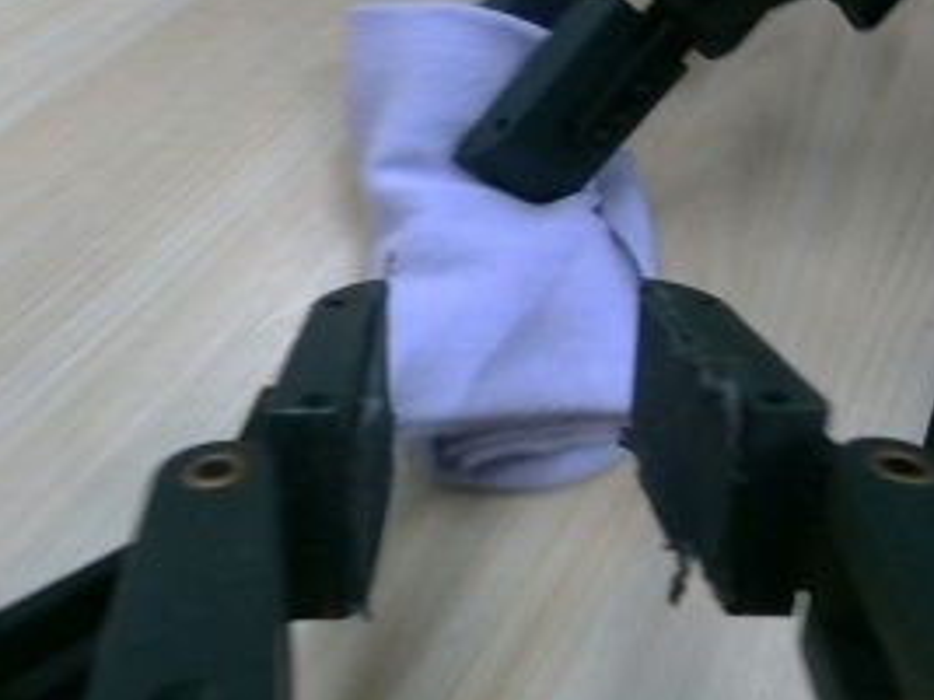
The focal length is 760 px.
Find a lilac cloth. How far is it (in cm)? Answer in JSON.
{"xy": [512, 274], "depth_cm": 12.8}
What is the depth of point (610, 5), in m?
0.128
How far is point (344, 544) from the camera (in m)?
0.074
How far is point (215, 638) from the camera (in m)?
0.052
